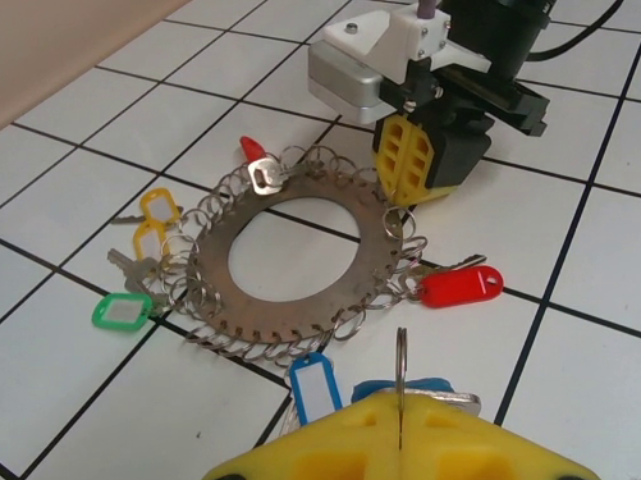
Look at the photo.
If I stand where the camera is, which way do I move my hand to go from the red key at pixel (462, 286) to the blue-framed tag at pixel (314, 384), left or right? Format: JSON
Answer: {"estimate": "left"}
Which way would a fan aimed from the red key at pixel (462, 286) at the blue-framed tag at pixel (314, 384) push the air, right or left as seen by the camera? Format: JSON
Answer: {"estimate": "left"}
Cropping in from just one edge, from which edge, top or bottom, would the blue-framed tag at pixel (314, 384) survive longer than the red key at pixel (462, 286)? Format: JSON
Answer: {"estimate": "top"}
